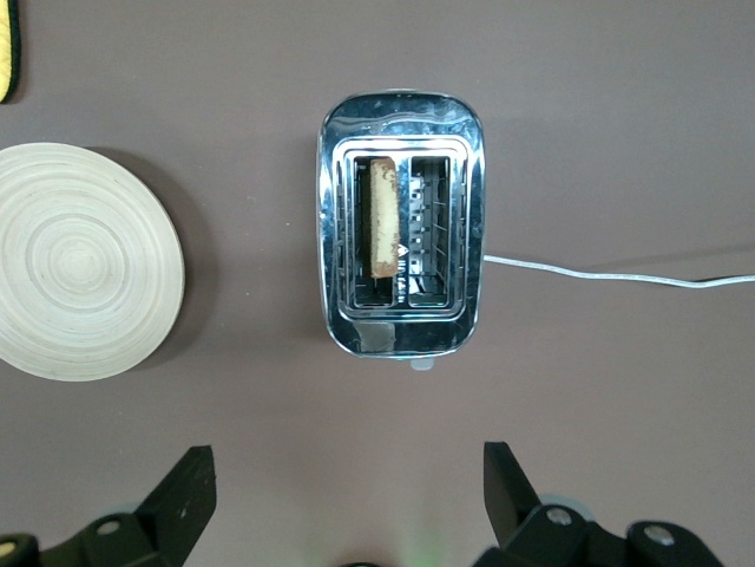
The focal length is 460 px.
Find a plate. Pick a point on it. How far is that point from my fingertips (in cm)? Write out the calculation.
Where the fingertips would meet: pixel (350, 451), depth ~ 16.4 cm
Plate: pixel (92, 260), depth ~ 58.6 cm
Ahead = object depth - fingertip depth = 58.6 - 16.4 = 42.2 cm
Right of the fingertips ~ -36.1 cm
Down from the fingertips ~ -9.2 cm
Total distance = sqrt(ahead**2 + right**2 + down**2) = sqrt(42.2**2 + (-36.1)**2 + (-9.2)**2) = 56.3 cm
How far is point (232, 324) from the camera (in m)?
0.626
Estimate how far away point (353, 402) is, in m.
0.649
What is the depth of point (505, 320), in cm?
62.7
